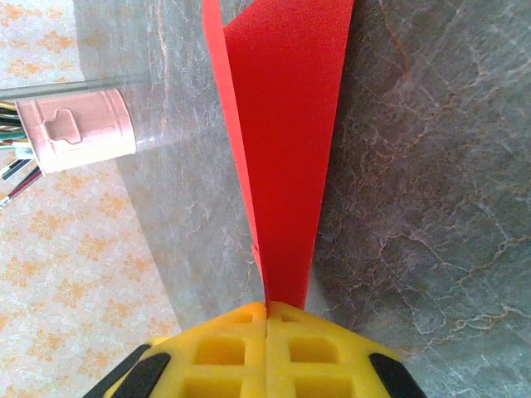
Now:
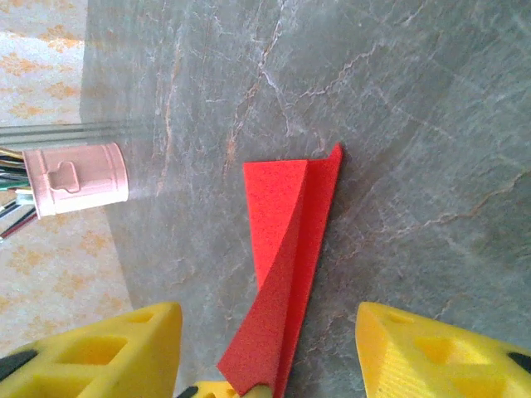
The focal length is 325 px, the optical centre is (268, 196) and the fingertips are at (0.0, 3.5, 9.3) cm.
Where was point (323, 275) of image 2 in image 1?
[371, 182]
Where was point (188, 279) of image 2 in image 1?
[204, 225]
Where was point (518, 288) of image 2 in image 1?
out of view
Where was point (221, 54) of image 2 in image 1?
out of view
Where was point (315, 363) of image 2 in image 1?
[361, 304]
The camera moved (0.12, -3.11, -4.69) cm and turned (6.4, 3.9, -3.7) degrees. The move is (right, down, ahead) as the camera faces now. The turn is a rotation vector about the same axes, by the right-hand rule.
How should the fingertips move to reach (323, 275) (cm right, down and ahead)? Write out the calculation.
Match in image 1: (371, 182)
Lens distortion: small
Corrected for the turn = (371, 182) rotated by (-6.4, -3.9, 3.7) degrees = (347, 224)
Parallax in y = 224 − 275 = -51 px
Pixels from centre = 224 − 196 = 28 px
Depth = (focal length × move down − pixels from centre × move ahead) ÷ parallax = (325 × (-3.11) − 28 × (-4.69)) ÷ (-51) = (-1010.75 − (-131.32)) ÷ (-51) = -879.43 ÷ (-51) = 17.2 cm
Right of the camera = (x − centre x) × depth ÷ focal length = (323 − 268) × 17.2 ÷ 325 = 2.9 cm
Down from the camera = (y − centre y) × depth ÷ focal length = (275 − 196) × 17.2 ÷ 325 = 4.2 cm
Offset = (right, down, depth) − fingertips = (2.9, 4.2, 17.2) − (0.0, 3.5, 9.3) = (2.9, 0.7, 7.9) cm
Between the fingers? no
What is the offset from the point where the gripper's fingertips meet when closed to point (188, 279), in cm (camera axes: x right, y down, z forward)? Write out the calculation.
Match in image 1: (204, 225)
Lens distortion: small
Corrected for the turn = (204, 225) rotated by (-6.4, -3.9, 3.7) degrees = (176, 258)
Parallax in y = 258 − 279 = -21 px
Pixels from centre = 258 − 196 = 62 px
Depth = (focal length × move down − pixels from centre × move ahead) ÷ parallax = (325 × (-3.11) − 62 × (-4.69)) ÷ (-21) = (-1010.75 − (-290.78)) ÷ (-21) = -719.97 ÷ (-21) = 34.3 cm
Right of the camera = (x − centre x) × depth ÷ focal length = (188 − 268) × 34.3 ÷ 325 = -8.4 cm
Down from the camera = (y − centre y) × depth ÷ focal length = (279 − 196) × 34.3 ÷ 325 = 8.8 cm
Offset = (right, down, depth) − fingertips = (-8.4, 8.8, 34.3) − (0.0, 3.5, 9.3) = (-8.4, 5.3, 25.0) cm
Between the fingers? no
